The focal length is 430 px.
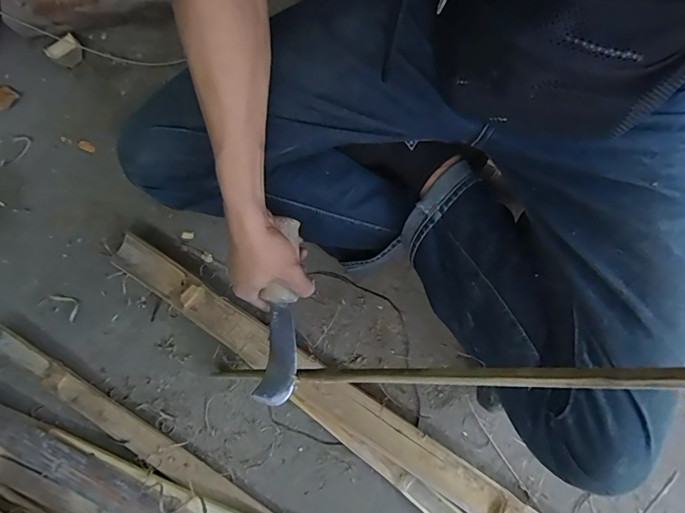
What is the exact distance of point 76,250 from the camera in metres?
0.681

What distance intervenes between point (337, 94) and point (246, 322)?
346 millimetres

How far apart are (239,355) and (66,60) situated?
556 millimetres

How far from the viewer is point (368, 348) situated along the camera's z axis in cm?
64.2

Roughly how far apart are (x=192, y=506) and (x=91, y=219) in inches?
17.86

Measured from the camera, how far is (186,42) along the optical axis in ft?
1.181

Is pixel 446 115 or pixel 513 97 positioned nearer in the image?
pixel 513 97

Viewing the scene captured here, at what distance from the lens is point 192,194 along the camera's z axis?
51.9 centimetres

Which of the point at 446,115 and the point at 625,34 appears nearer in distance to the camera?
the point at 625,34

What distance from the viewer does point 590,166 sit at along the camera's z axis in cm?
43.1

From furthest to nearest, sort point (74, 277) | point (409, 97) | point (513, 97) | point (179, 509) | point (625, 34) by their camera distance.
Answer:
1. point (74, 277)
2. point (179, 509)
3. point (409, 97)
4. point (513, 97)
5. point (625, 34)

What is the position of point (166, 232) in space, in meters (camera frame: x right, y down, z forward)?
(-0.276, -0.038, 0.673)

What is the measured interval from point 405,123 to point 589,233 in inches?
8.59

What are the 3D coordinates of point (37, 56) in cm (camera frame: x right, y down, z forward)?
(-50.6, -33.2, 70.9)

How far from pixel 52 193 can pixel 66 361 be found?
27.0cm

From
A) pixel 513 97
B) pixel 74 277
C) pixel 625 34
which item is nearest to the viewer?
pixel 625 34

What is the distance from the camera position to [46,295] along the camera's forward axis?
663 millimetres

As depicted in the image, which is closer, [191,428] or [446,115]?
[446,115]

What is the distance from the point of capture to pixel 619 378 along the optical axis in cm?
29.7

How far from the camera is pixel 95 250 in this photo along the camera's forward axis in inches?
26.81

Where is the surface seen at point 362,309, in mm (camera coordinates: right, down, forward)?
(30, 80, 651)

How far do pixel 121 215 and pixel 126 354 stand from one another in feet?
0.710

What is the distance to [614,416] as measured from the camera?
41.6 cm
